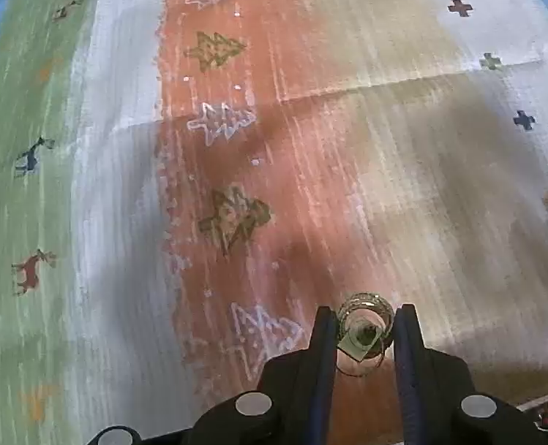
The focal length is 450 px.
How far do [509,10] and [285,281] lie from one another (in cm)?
27.2

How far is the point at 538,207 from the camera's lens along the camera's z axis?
229 millimetres

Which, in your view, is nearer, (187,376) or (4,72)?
(187,376)

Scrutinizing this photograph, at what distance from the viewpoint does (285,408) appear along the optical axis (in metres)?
0.078

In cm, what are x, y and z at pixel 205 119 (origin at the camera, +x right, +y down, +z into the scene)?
(-4.5, -6.4, 27.7)

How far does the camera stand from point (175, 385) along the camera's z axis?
21.3 cm

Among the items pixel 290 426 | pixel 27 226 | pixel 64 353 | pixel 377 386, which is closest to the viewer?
pixel 290 426

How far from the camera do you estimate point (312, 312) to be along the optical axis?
22.3 cm

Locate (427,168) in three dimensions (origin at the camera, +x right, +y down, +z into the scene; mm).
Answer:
(89, -32, 249)

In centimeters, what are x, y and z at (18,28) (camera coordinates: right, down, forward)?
(-25.4, -17.8, 35.2)

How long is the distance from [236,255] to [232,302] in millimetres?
25

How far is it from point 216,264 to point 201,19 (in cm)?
19.3

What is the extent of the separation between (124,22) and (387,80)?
21.5 centimetres

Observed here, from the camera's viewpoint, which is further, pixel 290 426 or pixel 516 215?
pixel 516 215

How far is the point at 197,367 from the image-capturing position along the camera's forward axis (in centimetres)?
21.6

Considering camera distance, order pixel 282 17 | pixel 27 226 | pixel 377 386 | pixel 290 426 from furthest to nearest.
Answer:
1. pixel 282 17
2. pixel 27 226
3. pixel 377 386
4. pixel 290 426

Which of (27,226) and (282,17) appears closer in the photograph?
(27,226)

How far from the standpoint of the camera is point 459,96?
265 millimetres

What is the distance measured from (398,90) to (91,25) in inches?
10.07

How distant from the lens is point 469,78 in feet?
0.884

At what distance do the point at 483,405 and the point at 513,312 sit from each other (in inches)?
6.53

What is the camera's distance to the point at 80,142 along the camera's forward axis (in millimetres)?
282

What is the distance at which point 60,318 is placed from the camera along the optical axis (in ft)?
0.781
